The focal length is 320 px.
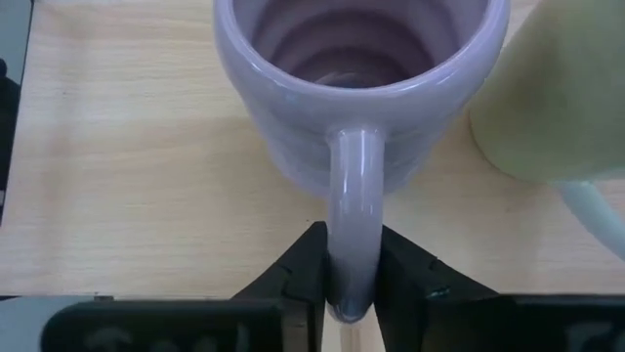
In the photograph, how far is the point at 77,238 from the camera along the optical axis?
19.0cm

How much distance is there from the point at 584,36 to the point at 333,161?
3.59 inches

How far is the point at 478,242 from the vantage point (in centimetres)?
17.7

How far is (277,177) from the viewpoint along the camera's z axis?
189 millimetres

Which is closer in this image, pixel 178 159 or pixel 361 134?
pixel 361 134

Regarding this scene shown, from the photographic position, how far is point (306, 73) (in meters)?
0.16

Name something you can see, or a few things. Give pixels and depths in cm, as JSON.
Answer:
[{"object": "lavender mug", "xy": [356, 79], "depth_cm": 16.4}, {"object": "cream mug", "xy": [557, 108], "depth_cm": 11.8}, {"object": "pale wooden shelf", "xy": [128, 176], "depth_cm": 19.5}]

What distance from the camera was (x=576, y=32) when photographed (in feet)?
0.33

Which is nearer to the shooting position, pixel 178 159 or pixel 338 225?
pixel 338 225

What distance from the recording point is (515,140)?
151mm

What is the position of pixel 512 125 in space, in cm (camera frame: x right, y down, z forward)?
(9.3, -2.4, 14.8)

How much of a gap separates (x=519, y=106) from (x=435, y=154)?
0.06 m

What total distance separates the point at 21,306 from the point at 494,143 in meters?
0.29

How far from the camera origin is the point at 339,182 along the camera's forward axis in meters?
0.08

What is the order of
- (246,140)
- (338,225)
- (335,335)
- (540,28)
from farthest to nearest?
(246,140)
(335,335)
(540,28)
(338,225)

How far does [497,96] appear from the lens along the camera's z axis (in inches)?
6.01

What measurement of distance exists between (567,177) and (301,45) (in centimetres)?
13.8

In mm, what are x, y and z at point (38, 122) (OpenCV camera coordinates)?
(-179, -36, 204)
